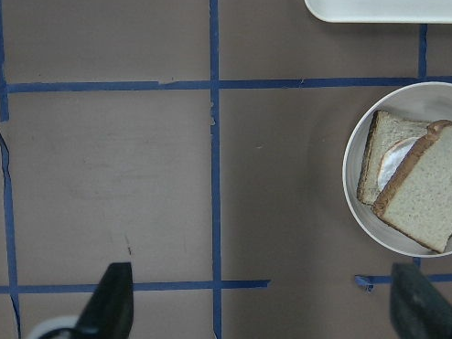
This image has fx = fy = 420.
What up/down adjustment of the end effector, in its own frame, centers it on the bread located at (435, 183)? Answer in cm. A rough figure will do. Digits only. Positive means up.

-4

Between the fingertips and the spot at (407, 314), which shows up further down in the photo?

the spot at (407, 314)

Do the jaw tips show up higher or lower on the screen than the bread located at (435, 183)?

lower

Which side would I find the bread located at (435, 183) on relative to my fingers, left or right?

right

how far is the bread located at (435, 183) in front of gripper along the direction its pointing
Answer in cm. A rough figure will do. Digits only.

29

